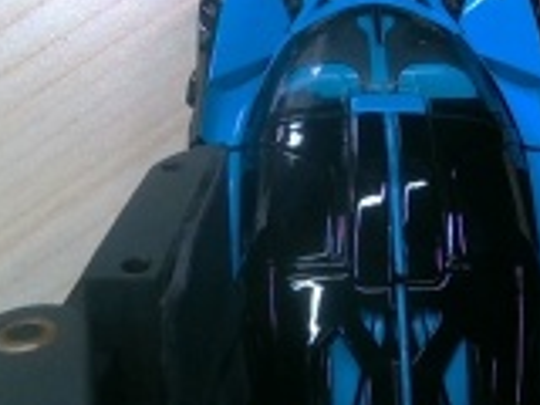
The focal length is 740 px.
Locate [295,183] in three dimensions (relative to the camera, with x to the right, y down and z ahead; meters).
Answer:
(0.003, -0.002, 0.091)

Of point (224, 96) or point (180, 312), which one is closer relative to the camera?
point (180, 312)

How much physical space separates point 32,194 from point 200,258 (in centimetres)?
7.6

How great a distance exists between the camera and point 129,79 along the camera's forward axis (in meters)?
0.159

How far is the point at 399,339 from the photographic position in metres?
0.081

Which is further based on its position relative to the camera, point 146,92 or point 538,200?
point 146,92

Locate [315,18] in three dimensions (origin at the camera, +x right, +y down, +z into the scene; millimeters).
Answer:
(8, -31, 122)

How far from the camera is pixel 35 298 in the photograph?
13.6 centimetres

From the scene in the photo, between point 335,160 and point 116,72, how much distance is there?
84 millimetres

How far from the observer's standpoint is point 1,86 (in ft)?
0.524

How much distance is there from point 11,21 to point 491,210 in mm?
124

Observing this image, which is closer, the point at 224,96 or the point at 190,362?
the point at 190,362

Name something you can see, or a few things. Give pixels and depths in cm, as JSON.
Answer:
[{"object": "car", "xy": [376, 244], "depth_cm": 8.5}]

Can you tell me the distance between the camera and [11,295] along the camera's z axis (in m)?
0.137

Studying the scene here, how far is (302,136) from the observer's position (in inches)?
3.69

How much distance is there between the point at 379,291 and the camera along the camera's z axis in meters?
0.083

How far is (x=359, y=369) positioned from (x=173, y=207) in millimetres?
27

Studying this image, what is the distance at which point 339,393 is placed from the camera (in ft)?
0.264
